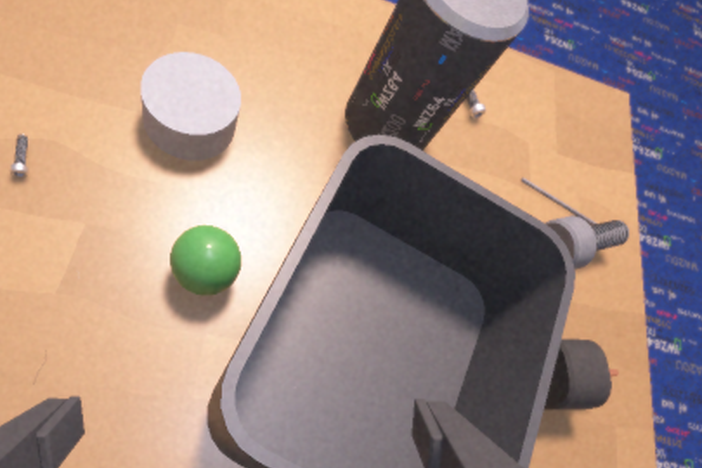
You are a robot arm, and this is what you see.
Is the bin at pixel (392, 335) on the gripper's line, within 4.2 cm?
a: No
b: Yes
a: No
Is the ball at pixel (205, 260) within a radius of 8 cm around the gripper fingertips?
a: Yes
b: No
b: No
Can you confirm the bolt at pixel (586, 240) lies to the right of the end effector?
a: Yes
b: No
a: Yes
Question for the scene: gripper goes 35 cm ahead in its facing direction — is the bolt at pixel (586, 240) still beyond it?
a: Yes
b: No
b: No
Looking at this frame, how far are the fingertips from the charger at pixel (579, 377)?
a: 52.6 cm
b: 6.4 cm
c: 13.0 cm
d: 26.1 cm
d: 26.1 cm
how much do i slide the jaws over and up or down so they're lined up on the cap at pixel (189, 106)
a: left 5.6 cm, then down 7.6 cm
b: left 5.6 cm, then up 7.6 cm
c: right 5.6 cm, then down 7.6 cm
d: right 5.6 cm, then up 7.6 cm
b: left 5.6 cm, then up 7.6 cm
